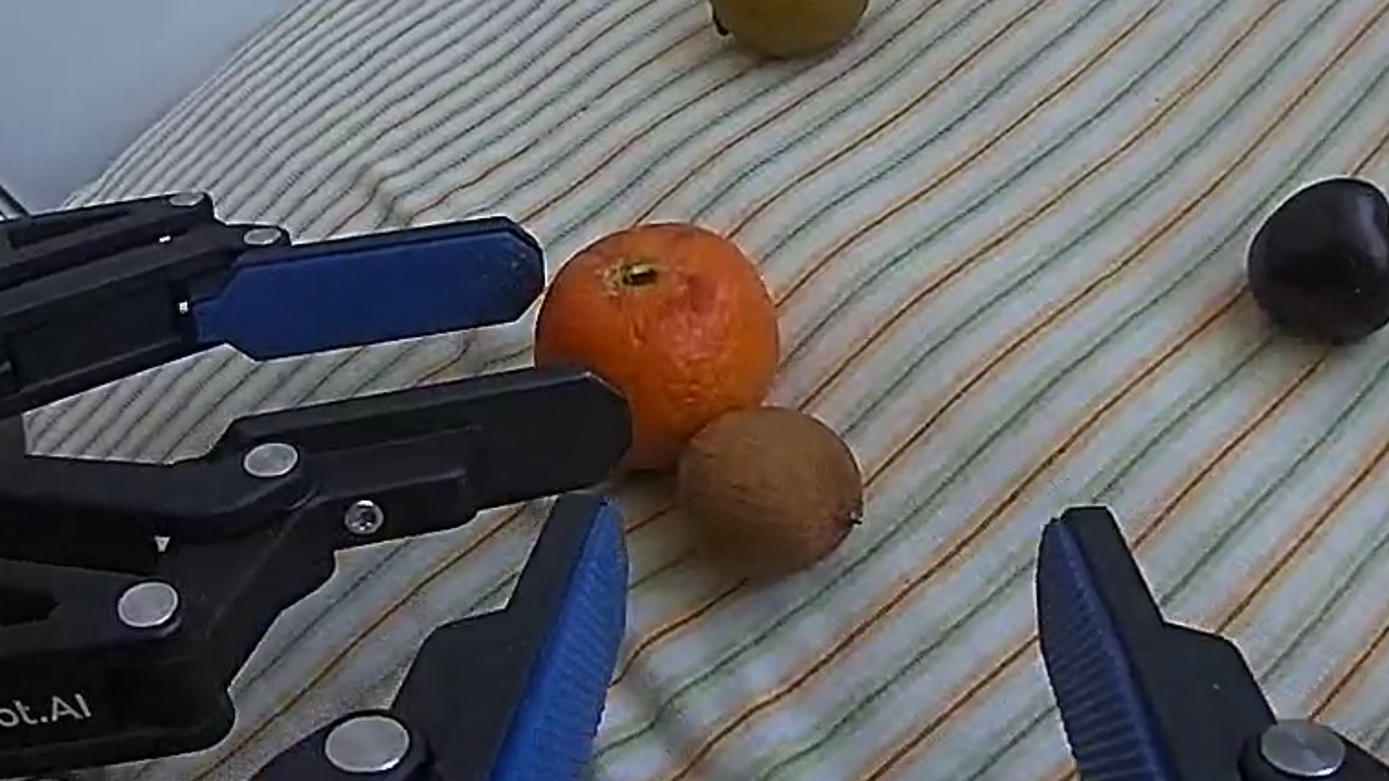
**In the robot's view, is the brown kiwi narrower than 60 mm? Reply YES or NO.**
YES

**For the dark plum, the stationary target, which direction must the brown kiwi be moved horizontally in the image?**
Right

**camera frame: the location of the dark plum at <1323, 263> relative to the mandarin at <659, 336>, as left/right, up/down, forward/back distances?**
100 mm to the right / 11 mm up / 5 mm back

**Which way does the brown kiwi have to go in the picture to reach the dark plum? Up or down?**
Up

